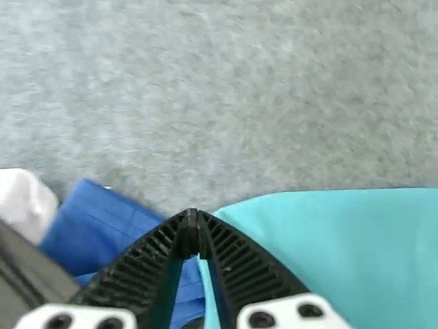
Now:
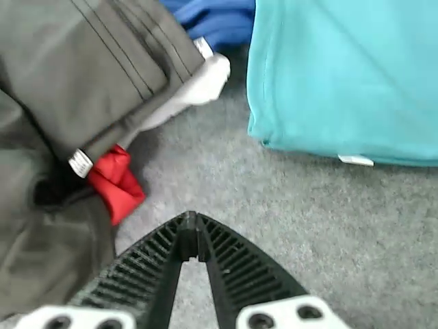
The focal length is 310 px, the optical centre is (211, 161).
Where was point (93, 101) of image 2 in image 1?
out of view
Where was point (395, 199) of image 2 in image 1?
out of view
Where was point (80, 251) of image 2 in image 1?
out of view
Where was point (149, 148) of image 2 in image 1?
out of view
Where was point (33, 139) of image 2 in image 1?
out of view
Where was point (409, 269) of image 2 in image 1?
out of view
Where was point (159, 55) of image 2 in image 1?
out of view
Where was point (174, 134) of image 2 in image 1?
out of view
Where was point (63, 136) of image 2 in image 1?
out of view
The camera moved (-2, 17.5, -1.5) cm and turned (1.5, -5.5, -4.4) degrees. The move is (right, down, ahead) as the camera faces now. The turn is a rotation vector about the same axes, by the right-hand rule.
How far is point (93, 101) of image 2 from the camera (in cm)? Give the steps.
Match in image 1: out of view, so can't triangulate
Depth by eye ≈ 18.3 cm
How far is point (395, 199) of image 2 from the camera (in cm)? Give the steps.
Match in image 1: out of view, so can't triangulate
Depth by eye ≈ 20.9 cm
